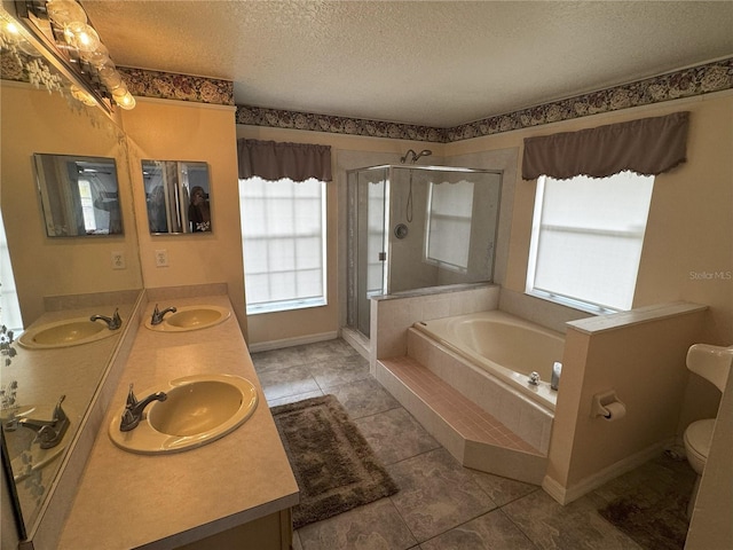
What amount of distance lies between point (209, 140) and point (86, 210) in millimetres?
1201

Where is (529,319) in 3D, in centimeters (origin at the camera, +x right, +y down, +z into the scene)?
(148, 40, 315)

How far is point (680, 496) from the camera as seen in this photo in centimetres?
189

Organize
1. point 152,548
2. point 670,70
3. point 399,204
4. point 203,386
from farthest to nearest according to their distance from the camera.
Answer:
point 399,204 → point 670,70 → point 203,386 → point 152,548

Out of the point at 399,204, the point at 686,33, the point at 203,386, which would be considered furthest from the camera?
the point at 399,204

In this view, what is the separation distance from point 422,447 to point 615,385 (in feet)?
3.83

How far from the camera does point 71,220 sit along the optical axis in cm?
120

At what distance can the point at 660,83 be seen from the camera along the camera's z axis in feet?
7.00

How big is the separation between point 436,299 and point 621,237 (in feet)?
4.71

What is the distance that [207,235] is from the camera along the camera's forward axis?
2514mm

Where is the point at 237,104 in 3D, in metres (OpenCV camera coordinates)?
(-1.13, -1.49, 3.04)

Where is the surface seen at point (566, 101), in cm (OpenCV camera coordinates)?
(153, -133, 266)

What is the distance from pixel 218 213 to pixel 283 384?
150 centimetres

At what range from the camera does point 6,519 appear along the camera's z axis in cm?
60

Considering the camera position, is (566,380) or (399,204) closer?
(566,380)

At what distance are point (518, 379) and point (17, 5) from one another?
260cm

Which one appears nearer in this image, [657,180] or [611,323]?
[611,323]

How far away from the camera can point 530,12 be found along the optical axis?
1483 millimetres

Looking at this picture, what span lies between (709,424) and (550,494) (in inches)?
34.8

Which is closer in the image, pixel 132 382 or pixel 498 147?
pixel 132 382

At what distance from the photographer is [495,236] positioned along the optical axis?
11.2ft

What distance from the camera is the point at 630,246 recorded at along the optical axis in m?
2.41

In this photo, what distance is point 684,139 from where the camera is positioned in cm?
204
